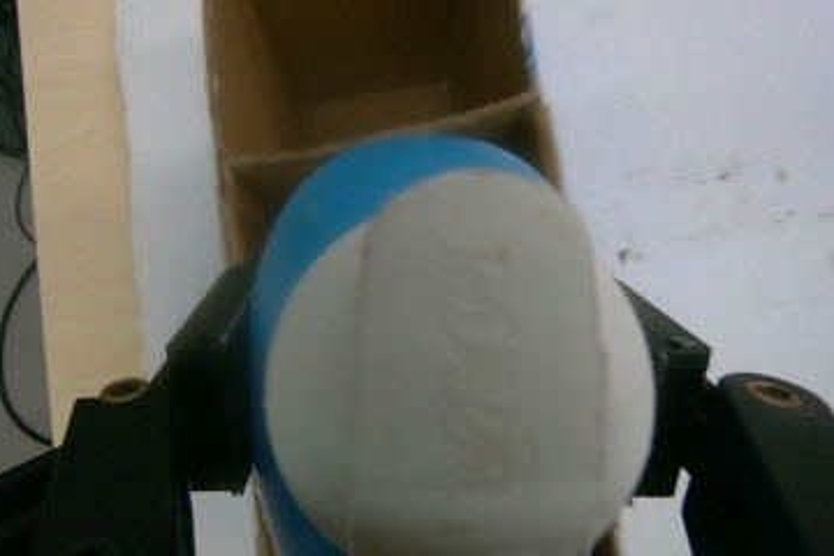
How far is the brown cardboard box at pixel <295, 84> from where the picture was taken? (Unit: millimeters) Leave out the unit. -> 290
